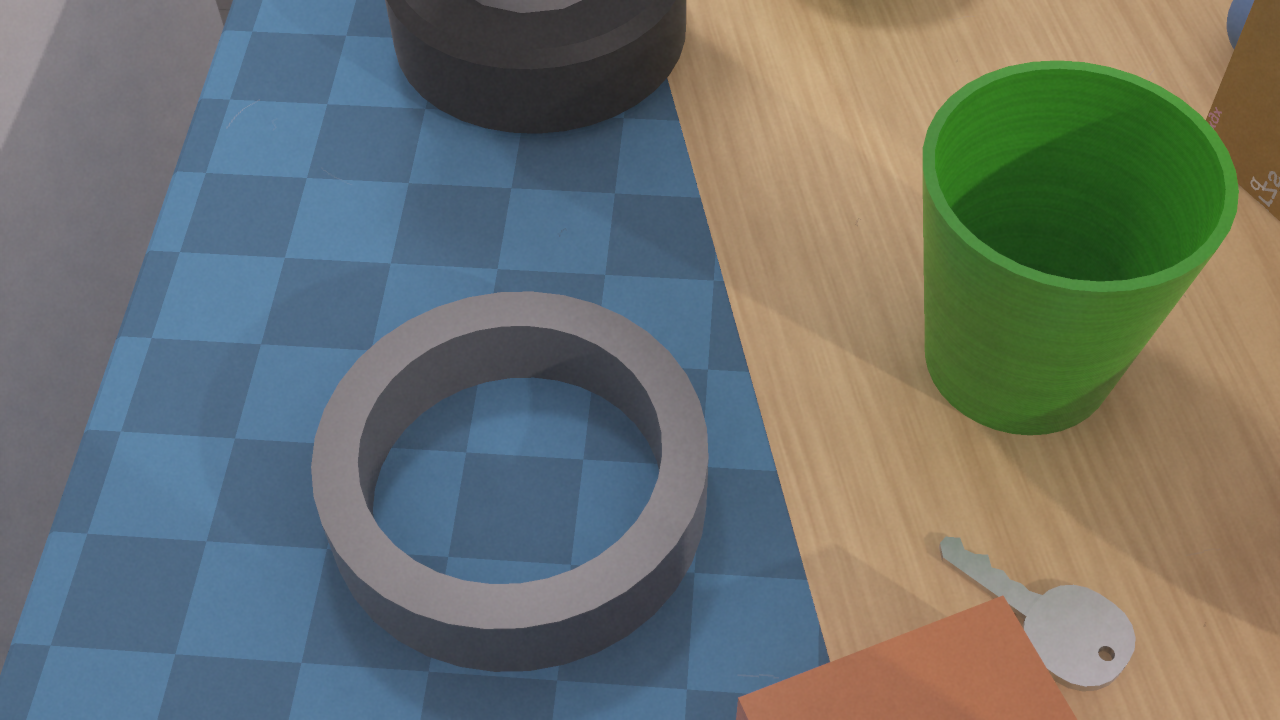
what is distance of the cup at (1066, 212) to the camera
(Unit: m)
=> approximately 0.412 meters
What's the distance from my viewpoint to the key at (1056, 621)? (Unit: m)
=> approximately 0.374 meters
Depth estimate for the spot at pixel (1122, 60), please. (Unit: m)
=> approximately 0.491 meters
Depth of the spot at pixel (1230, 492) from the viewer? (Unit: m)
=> approximately 0.398 meters
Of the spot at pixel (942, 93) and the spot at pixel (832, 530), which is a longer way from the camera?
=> the spot at pixel (942, 93)
